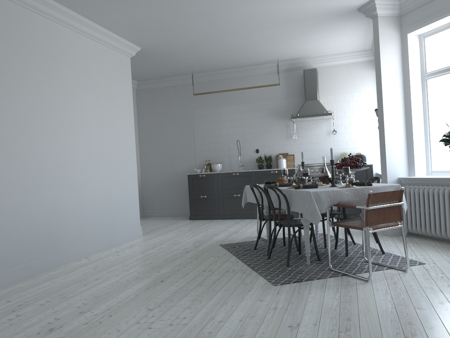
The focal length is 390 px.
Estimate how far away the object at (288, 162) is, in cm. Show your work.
Endpoints: (276, 161), (294, 161)
Actual size ≈ 40.3 cm
Apparent size = 294 - 276 = 18 px
Distance from the camera = focal length * actual size / apparent size = 390 * 40.3 / 18 = 873.2 cm
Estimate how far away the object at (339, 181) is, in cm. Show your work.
Endpoints: (334, 181), (347, 181)
Actual size ≈ 16.4 cm
Apparent size = 347 - 334 = 13 px
Distance from the camera = focal length * actual size / apparent size = 390 * 16.4 / 13 = 492.0 cm
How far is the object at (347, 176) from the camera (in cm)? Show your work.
Endpoints: (346, 166), (346, 186)
Actual size ≈ 21.2 cm
Apparent size = 186 - 166 = 20 px
Distance from the camera = focal length * actual size / apparent size = 390 * 21.2 / 20 = 413.4 cm
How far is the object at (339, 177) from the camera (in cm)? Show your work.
Endpoints: (339, 169), (340, 184)
Actual size ≈ 18.2 cm
Apparent size = sqrt((340 - 339)^2 + (184 - 169)^2) = 15 px
Distance from the camera = focal length * actual size / apparent size = 390 * 18.2 / 15 = 473.2 cm
